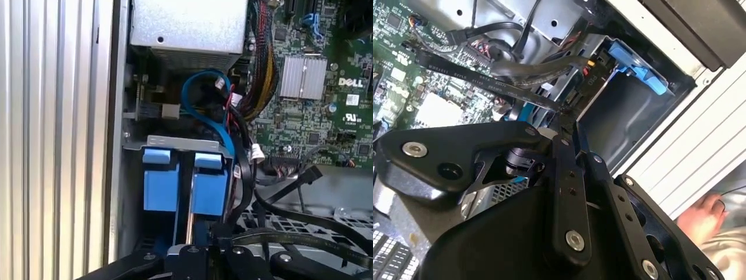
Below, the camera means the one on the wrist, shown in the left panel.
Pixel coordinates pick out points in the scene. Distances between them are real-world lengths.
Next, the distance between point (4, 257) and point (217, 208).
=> Approximately 324 mm.
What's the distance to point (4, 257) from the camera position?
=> Approximately 344 mm.
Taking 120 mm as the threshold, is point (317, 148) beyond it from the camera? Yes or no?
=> Yes.
